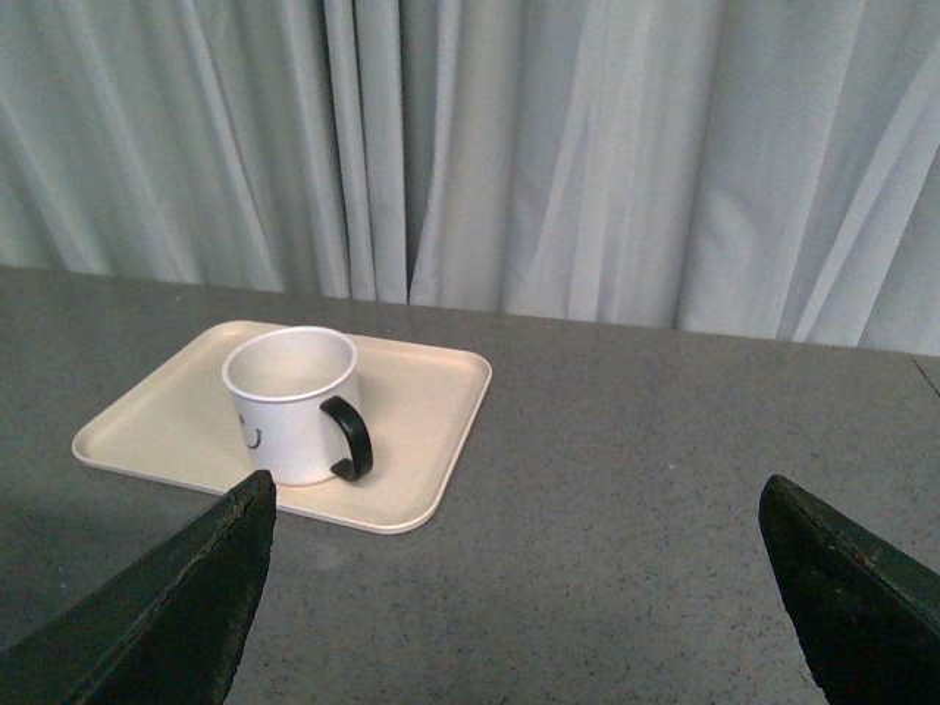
(1) Give the 3D coordinates of the mug relative to the camera origin, in millimetres, with the axis convention x right, y down, z forward.
Solution: (-122, 26, 394)
